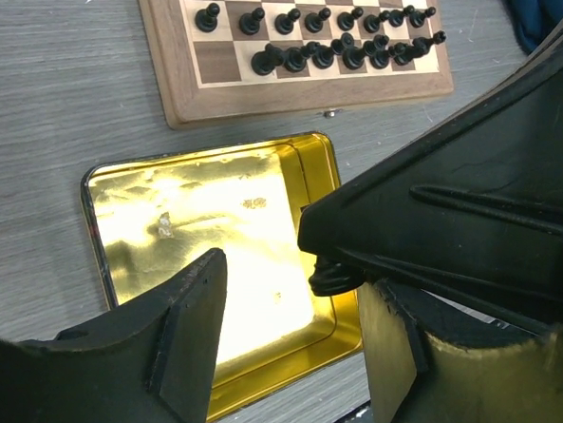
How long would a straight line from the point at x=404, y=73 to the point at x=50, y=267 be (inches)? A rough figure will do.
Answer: 13 inches
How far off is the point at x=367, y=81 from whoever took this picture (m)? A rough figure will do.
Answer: 0.36 meters
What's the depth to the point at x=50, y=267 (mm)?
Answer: 264 millimeters
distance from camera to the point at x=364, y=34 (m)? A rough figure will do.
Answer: 0.36 meters
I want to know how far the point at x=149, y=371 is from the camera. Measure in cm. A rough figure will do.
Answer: 7 centimeters
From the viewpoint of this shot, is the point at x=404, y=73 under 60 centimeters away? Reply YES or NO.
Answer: YES
